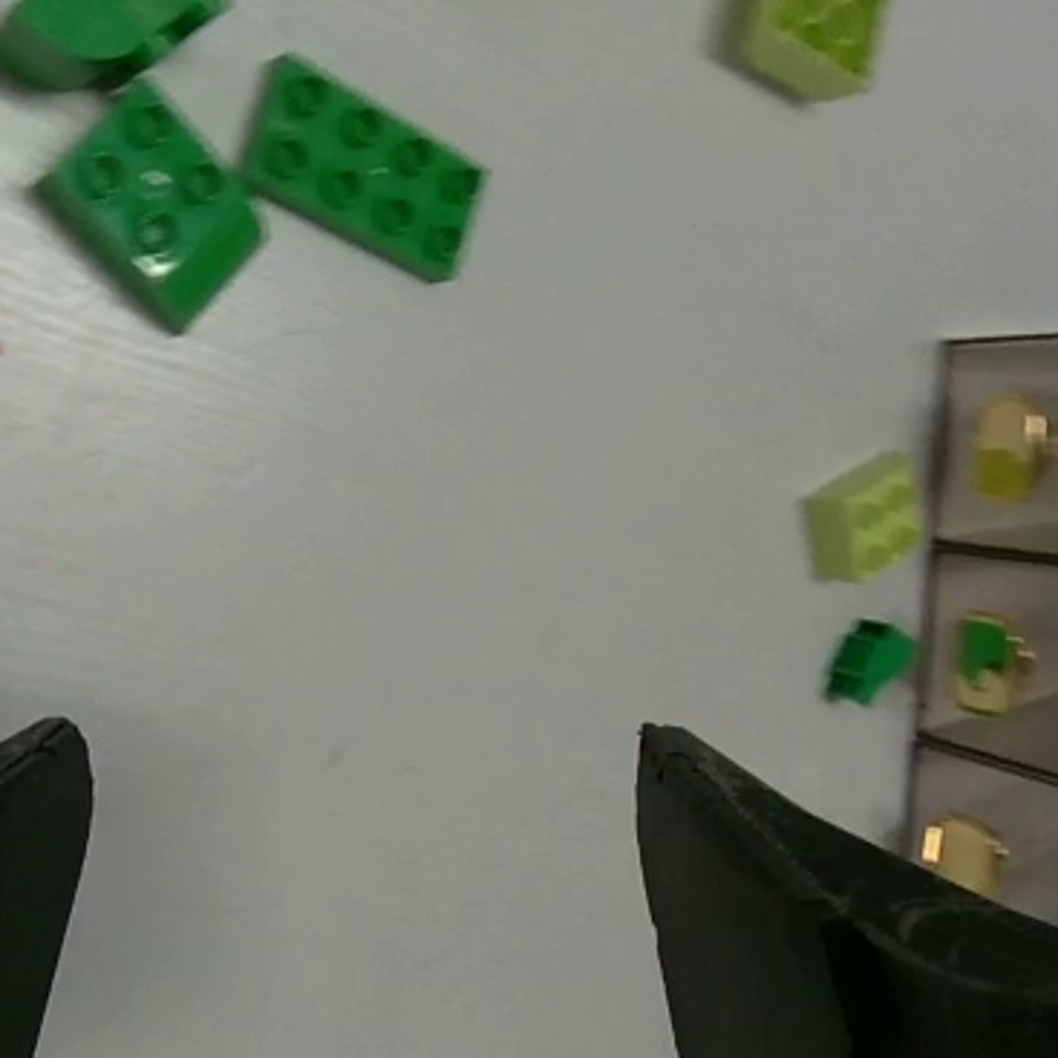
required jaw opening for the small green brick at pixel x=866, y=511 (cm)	4
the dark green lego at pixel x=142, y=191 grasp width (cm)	4
